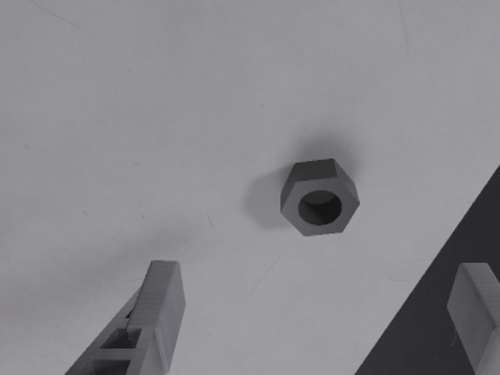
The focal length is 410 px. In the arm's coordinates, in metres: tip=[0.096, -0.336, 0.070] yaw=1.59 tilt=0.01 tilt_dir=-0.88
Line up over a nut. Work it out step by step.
Nut: pixel (322, 213)
Where the gripper would land: (305, 150)
Gap right in the image ≈ 0.009 m
Gap up in the image ≈ -0.031 m
Image right, in the arm's axes = (cos(yaw), sin(yaw)) = (cos(1.59), sin(1.59)) = (-0.019, 1.000)
Image up, in the arm's axes = (-sin(yaw), cos(yaw)) = (-1.000, -0.019)
Move = gap right * image right + gap up * image up = 0.009 * (-0.019, 1.000) + (-0.031) * (-1.000, -0.019) = (0.031, 0.010) m
Target = tip + move = (0.096, -0.336) + (0.031, 0.010) = (0.127, -0.326) m
Length of the move = sqrt(0.031^2 + 0.010^2) = 0.033 m
Lined up to begin with (within 0.02 m)? 0.033 >= 0.02, so no
